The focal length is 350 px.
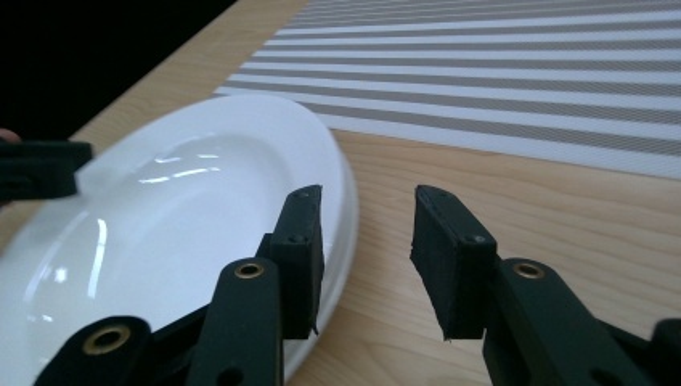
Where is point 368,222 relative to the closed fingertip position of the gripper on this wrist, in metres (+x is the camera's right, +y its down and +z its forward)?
(0.008, 0.011, 0.094)

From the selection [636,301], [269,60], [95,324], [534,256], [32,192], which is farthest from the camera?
[269,60]

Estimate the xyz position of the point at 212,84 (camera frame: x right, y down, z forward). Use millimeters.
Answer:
(-144, -123, 395)

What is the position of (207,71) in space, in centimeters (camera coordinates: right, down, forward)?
(-16.0, -14.7, 42.3)

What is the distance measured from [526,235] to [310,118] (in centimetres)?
13.1

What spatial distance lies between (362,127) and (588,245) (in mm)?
159

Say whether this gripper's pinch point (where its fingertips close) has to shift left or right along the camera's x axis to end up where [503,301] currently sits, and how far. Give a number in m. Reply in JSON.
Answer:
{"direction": "right", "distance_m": 0.023}

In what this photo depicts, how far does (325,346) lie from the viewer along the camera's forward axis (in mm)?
168

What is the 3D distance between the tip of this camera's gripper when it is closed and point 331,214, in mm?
50

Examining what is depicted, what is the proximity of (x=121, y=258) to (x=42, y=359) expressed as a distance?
66 mm

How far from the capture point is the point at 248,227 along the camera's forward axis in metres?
0.21

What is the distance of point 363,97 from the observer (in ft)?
0.93

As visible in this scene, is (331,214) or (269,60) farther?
(269,60)

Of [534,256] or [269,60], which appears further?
[269,60]

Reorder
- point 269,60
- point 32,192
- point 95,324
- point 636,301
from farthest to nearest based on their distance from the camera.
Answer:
point 269,60
point 32,192
point 636,301
point 95,324

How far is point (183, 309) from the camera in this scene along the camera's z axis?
0.634ft

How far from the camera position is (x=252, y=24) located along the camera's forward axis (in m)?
0.47

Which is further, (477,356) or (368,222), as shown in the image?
(368,222)

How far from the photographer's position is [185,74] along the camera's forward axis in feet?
1.44

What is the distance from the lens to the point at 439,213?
0.09 metres

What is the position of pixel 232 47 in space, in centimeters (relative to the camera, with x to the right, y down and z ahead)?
(-13.8, -18.6, 44.7)

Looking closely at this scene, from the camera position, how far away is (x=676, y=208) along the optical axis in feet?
0.51

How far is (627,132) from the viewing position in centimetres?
18.6

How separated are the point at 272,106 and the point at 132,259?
0.14m

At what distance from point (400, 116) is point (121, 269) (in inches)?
8.48

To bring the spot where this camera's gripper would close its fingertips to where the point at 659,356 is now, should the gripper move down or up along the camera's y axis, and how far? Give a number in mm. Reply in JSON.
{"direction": "down", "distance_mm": 20}
